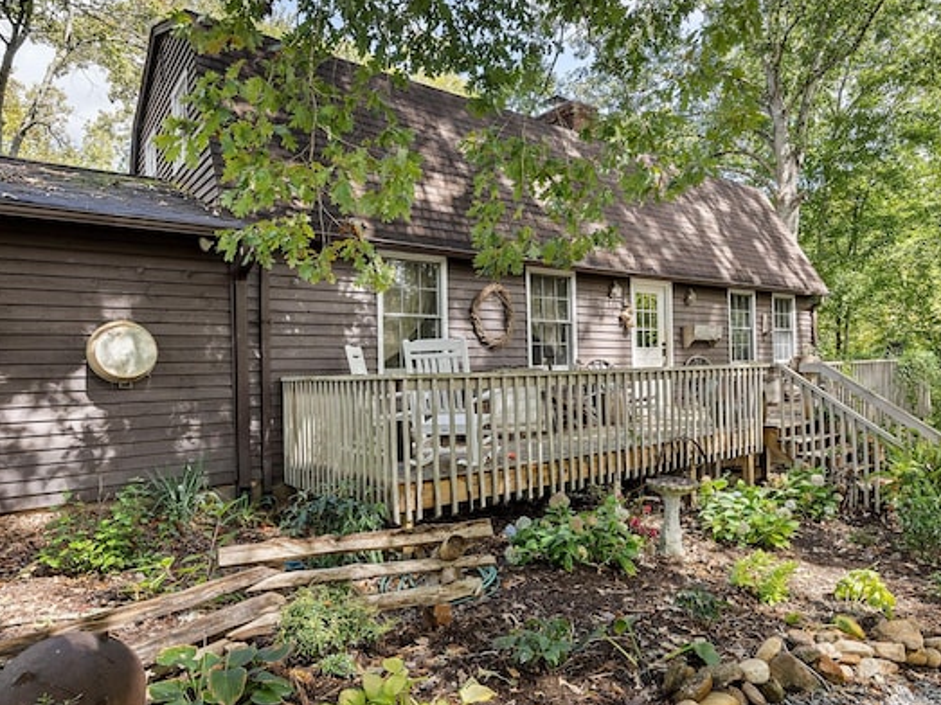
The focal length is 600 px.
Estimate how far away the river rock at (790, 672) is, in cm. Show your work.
Opposite edges: (772, 657), (812, 690)
Real size ~ 26.4 cm
Apparent size = sqrt((812 - 772)**2 + (690 - 657)**2) = 52 px
Depth = focal length * real size / apparent size = 600 * 26.4 / 52 = 304.6 cm
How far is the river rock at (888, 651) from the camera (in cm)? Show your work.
Opposite edges: (870, 645), (906, 651)
Real size ~ 20.1 cm
Apparent size = sqrt((906 - 870)**2 + (651 - 645)**2) = 36 px
Depth = focal length * real size / apparent size = 600 * 20.1 / 36 = 335.0 cm
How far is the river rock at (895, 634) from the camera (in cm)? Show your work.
Opposite edges: (873, 628), (924, 644)
Real size ~ 31.3 cm
Apparent size = sqrt((924 - 873)**2 + (644 - 628)**2) = 53 px
Depth = focal length * real size / apparent size = 600 * 31.3 / 53 = 354.3 cm
